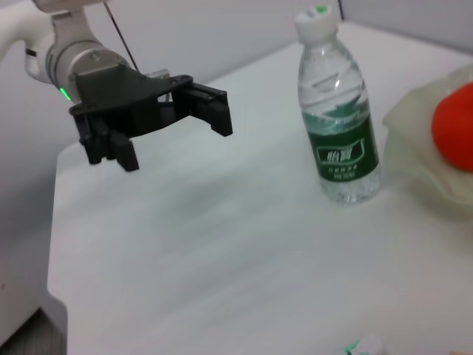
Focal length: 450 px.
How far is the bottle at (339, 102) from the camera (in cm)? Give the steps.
Physical size ≈ 5.7 cm
Edge pixels: (302, 112), (367, 96)
Size in the image = √((367 - 302)² + (112 - 96)²) = 67 px
Distance = focal length × physical size / size in the image = 450 × 5.7 / 67 = 38.3 cm
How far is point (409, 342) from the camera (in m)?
0.303
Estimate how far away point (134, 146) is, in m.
0.731
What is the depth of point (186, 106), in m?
0.350
